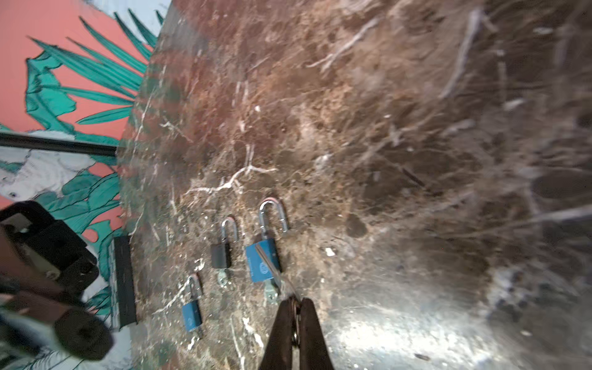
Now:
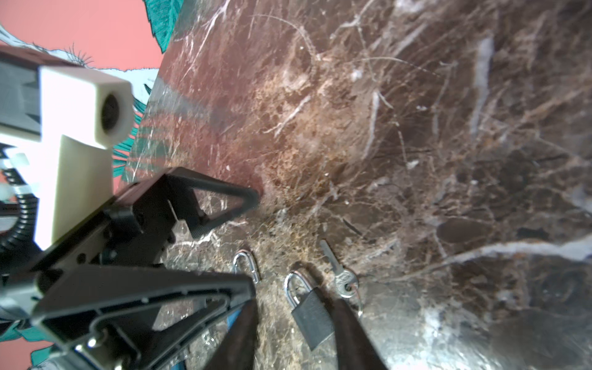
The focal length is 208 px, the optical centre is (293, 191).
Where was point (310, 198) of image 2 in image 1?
[361, 143]
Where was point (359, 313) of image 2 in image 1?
[407, 268]
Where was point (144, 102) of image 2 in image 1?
[155, 33]
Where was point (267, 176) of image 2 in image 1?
[307, 118]
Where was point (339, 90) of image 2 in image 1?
[420, 10]
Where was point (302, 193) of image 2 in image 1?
[352, 138]
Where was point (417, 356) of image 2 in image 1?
[474, 314]
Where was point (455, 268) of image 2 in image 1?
[547, 227]
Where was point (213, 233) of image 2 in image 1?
[235, 180]
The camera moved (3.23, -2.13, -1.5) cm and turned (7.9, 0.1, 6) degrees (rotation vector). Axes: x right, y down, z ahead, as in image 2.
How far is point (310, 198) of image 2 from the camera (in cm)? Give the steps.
Match in image 1: (361, 143)
Lens distortion: small
Without the rotation = (361, 143) rotated by (-7.9, -0.1, -6) degrees = (355, 166)
Disparity in x = 355 - 310 = 45 px
Pixels from centre = 355 - 293 = 62 px
Depth = (focal length * move right - pixels from centre * move ahead) / disparity = (208 * 3.23 - 62 * (-1.5)) / 45 = (671.84 - (-93)) / 45 = 764.84 / 45 = 17.0 cm
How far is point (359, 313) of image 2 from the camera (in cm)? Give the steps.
Match in image 1: (407, 268)
Lens distortion: small, but non-square pixels can throw off triangulation
Depth: about 13.7 cm
